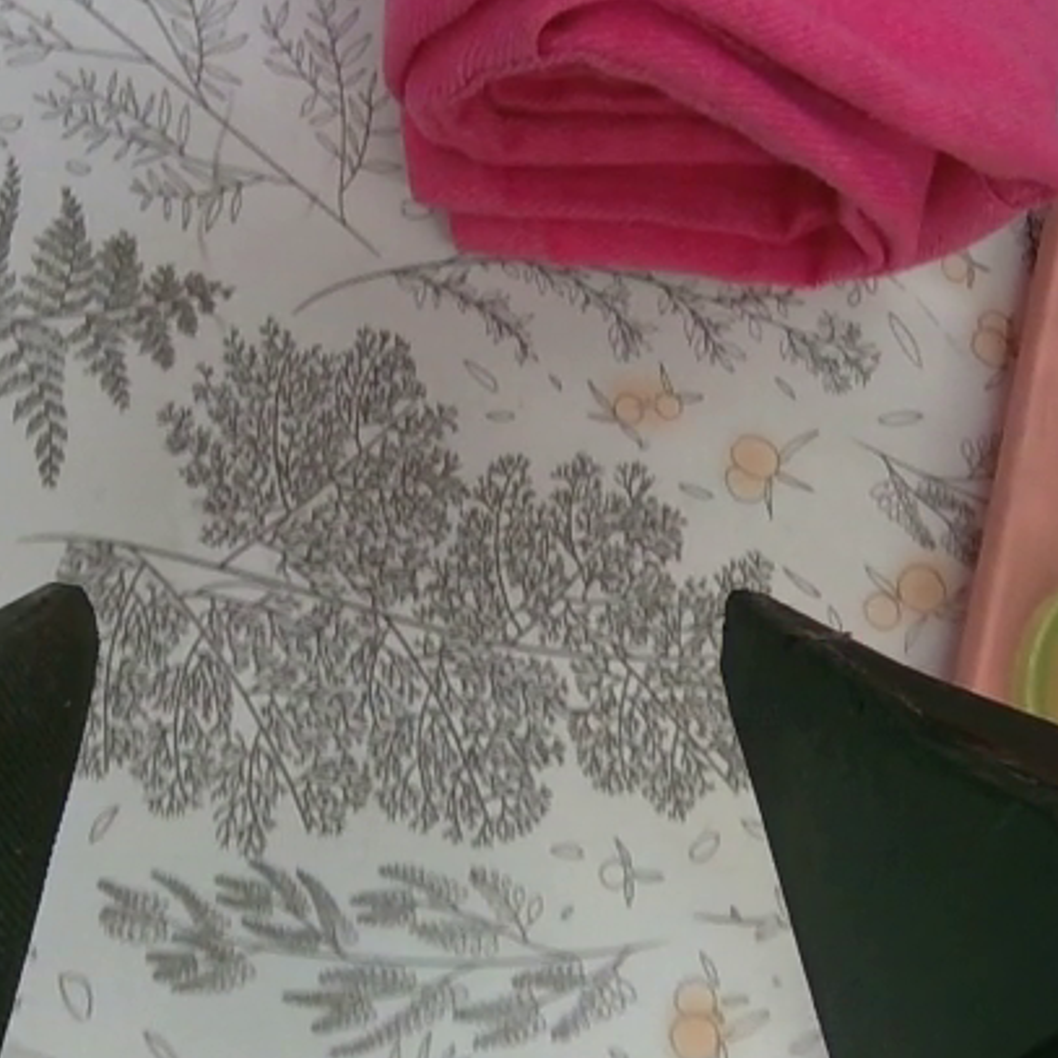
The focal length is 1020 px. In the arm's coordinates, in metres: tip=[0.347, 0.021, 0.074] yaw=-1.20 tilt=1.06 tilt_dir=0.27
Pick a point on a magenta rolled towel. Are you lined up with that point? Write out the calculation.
Magenta rolled towel: pixel (731, 63)
Going straight down, the gripper lands at: (361, 625)
Error right in the image: about 0.048 m
Error up in the image: about 0.082 m
Image right, in the arm's axes = (cos(yaw), sin(yaw)) = (cos(-1.20), sin(-1.20)) = (0.362, -0.932)
Image up, in the arm's axes = (-sin(yaw), cos(yaw)) = (0.932, 0.362)
Move = error right * image right + error up * image up = 0.048 * (0.362, -0.932) + 0.082 * (0.932, 0.362) = (0.094, -0.015) m
Target = tip + move = (0.347, 0.021) + (0.094, -0.015) = (0.441, 0.006) m
Length of the move = sqrt(0.094^2 + (-0.015)^2) = 0.095 m
Lined up (within 0.02 m)? 0.095 >= 0.02, so no
